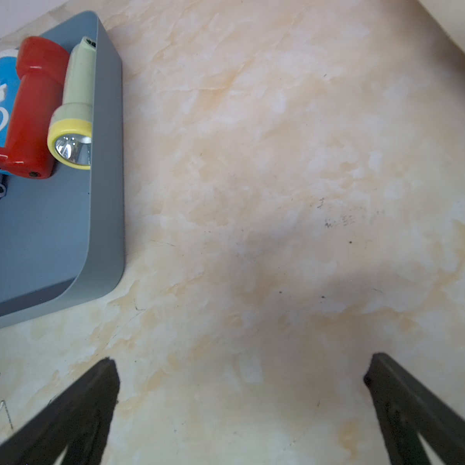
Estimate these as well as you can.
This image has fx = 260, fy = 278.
Prompt: If you covered the right half of this photo with your hand, would most of the red flashlight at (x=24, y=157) still be visible?
Response: yes

Prompt: Does hugging the right side of the frame give less or more clearance from the red flashlight than hugging the left side?
Response: more

